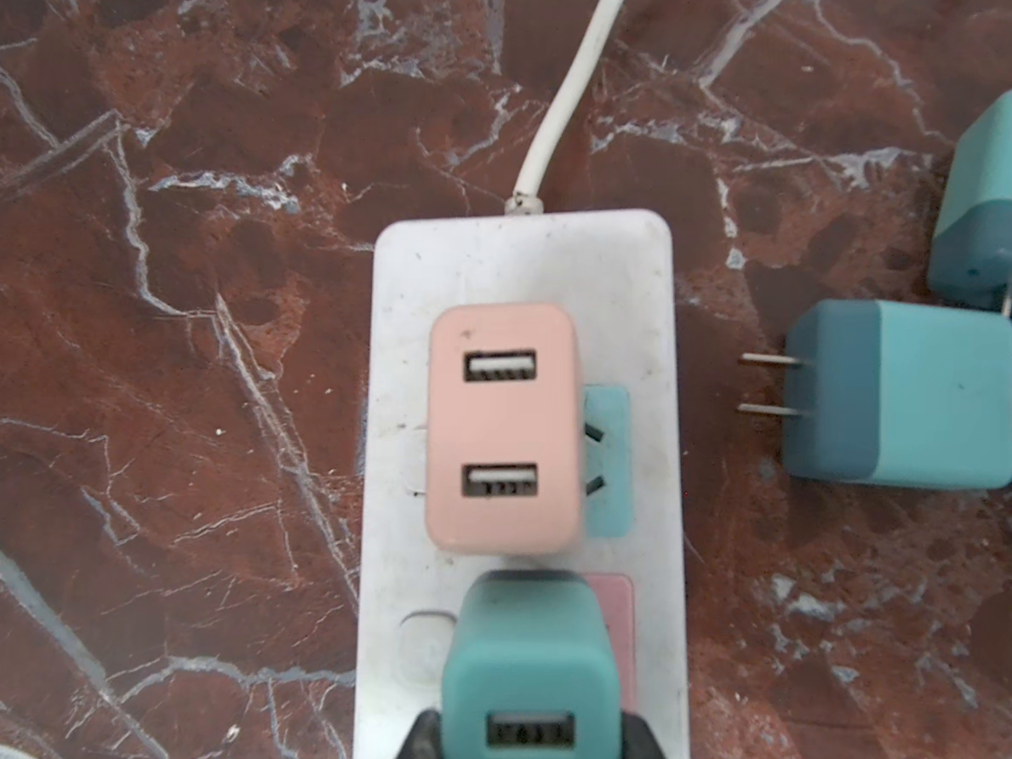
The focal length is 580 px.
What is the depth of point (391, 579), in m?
0.137
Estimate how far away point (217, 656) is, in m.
0.173
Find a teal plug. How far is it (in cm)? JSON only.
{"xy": [523, 667], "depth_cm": 8.2}
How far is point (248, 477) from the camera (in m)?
0.180
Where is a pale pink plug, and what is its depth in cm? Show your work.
Pixel: (504, 428)
Endpoints: (427, 428), (583, 428)
Size in pixels = 583 - 427 = 156 px
Real size ≈ 2.6 cm
Distance from the camera = focal length * real size / size in pixels = 580 * 2.6 / 156 = 9.7 cm
